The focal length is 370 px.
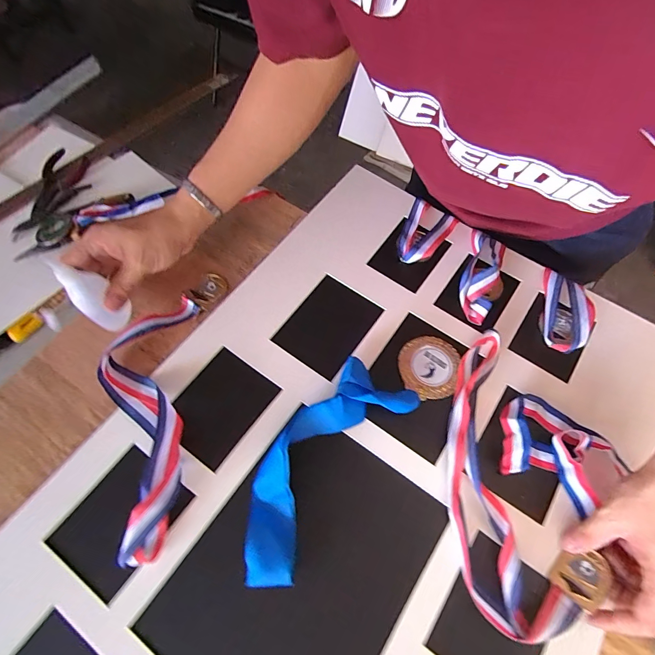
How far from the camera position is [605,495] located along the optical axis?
1.151ft

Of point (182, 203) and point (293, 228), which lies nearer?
point (182, 203)

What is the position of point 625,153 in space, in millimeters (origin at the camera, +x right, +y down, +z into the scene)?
(194, -113, 233)

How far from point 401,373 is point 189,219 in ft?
0.937

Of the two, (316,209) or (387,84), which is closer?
(387,84)

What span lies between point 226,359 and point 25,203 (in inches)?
14.32

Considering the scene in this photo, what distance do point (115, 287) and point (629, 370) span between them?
0.581 m

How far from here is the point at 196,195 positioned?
0.408 metres

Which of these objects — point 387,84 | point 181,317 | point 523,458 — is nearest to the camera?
point 387,84

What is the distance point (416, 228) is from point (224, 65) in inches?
69.29

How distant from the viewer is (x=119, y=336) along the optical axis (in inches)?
16.59

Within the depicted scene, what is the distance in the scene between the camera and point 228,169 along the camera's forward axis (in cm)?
41.9

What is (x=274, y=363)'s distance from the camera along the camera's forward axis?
429 mm

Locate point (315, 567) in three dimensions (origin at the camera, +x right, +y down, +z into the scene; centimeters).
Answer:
(-1.1, 23.6, 36.3)

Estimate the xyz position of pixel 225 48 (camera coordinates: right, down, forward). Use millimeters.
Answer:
(-465, -1296, 1783)

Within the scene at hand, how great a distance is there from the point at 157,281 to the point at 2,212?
26.9cm

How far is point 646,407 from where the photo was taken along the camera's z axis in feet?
1.308

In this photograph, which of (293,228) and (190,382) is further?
(293,228)

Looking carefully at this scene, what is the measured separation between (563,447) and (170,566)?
0.391 meters

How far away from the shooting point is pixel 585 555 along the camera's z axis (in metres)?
0.325

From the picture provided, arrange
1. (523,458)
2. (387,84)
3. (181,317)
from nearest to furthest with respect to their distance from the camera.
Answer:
(387,84) → (523,458) → (181,317)

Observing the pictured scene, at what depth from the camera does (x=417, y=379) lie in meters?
0.412

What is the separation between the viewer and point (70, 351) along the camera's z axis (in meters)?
0.433
